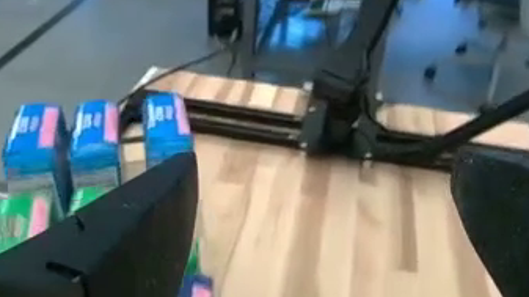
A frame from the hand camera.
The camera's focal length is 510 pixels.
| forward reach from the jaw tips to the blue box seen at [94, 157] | 285 millimeters |
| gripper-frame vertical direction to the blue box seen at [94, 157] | down |
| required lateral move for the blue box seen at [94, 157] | left |
